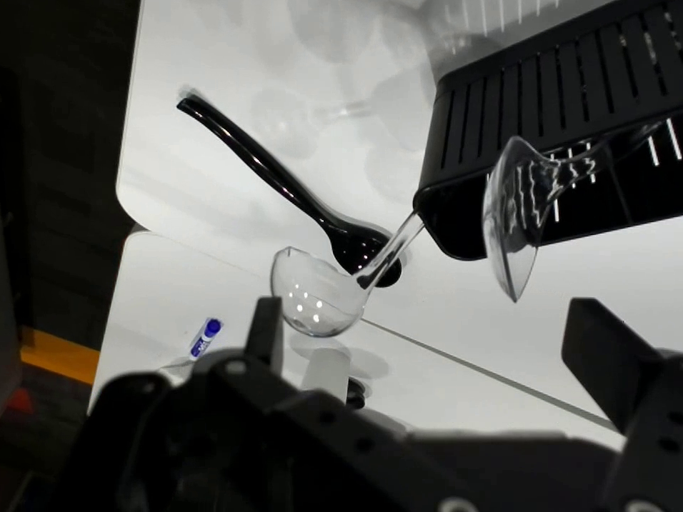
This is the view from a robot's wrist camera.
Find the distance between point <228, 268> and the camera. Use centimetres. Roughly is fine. 59cm
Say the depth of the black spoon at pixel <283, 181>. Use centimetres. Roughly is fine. 44cm
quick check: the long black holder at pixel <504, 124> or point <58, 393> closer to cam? The long black holder at pixel <504, 124>
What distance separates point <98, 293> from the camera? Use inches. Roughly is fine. 92in
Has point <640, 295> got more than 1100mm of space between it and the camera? No
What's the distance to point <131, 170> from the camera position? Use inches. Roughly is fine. 19in
